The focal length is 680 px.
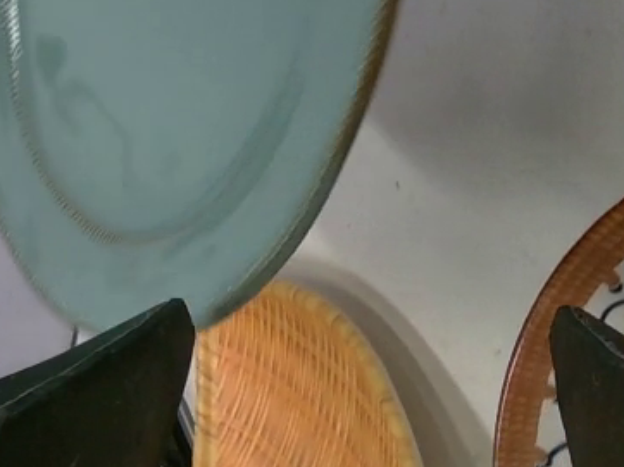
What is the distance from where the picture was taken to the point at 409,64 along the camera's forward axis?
1.010ft

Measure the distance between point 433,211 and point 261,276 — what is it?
0.148 meters

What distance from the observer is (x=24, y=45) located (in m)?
0.258

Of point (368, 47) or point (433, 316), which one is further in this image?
point (433, 316)

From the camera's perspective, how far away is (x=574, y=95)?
230mm

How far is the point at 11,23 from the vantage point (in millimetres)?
263

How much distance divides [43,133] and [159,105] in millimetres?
63

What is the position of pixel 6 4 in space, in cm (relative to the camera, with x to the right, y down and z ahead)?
(-11.1, -8.4, 26.4)

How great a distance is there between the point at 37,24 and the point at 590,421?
0.228 meters

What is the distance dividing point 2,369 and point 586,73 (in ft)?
2.433

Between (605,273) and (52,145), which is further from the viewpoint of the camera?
(52,145)

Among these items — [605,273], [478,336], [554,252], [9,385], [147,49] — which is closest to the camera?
[9,385]

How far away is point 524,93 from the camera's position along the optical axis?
24.9 cm

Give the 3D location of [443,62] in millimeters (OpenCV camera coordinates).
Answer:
(57, -74, 288)

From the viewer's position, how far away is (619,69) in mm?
215

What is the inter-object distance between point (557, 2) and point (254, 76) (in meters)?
0.131

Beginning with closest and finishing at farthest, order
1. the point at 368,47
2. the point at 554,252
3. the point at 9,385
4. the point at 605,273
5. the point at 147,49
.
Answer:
the point at 9,385 < the point at 368,47 < the point at 605,273 < the point at 147,49 < the point at 554,252

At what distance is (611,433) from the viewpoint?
0.105m

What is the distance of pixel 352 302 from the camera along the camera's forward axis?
343 millimetres

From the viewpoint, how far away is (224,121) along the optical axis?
0.182 metres

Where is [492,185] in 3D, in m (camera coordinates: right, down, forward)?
(0.072, -0.019, 0.263)

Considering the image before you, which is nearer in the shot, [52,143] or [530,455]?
[530,455]

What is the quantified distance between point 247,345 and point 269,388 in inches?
1.09
